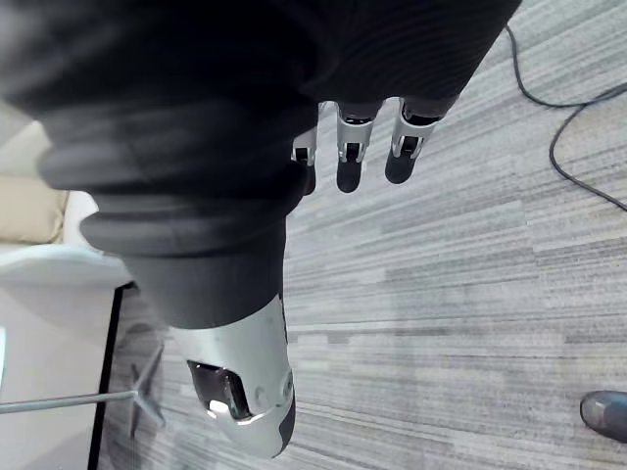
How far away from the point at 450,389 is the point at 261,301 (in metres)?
0.64

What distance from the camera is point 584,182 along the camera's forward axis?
0.51 metres

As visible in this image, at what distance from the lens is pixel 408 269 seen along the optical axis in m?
0.67

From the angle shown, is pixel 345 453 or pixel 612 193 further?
pixel 345 453

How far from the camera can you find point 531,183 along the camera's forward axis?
55.7 cm

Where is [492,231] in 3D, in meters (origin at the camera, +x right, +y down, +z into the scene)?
(0.364, -0.027, 0.580)

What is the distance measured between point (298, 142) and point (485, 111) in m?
0.68

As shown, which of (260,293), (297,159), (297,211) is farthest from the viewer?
(297,211)

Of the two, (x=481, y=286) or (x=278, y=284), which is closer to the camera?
(x=278, y=284)

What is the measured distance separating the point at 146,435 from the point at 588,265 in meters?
1.53

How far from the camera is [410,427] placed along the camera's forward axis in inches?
23.46

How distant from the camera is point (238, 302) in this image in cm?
6.1

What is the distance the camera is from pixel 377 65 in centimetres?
6.5

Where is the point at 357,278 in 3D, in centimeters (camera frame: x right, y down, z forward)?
(12.8, 8.3, 74.1)

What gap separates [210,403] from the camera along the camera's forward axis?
0.07 m

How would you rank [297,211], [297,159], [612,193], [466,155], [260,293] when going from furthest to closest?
[297,211] → [466,155] → [612,193] → [297,159] → [260,293]

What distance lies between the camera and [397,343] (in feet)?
2.13

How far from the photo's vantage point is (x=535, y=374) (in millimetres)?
495

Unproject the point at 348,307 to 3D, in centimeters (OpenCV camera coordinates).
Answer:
(10.6, 15.5, 73.8)

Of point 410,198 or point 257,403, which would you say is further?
point 410,198

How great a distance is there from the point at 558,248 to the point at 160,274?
65.0 cm

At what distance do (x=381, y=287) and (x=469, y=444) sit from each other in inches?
12.94

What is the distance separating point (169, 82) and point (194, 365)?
0.187 feet
